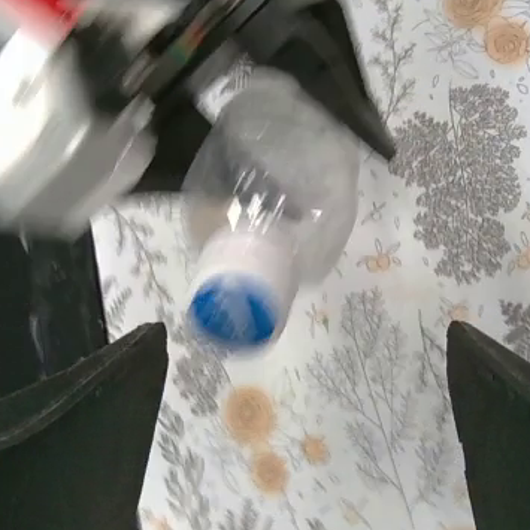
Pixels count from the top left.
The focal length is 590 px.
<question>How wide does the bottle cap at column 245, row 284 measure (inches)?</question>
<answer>1.2 in.</answer>
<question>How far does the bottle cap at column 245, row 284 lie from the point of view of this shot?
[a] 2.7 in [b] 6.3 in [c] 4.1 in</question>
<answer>[b]</answer>
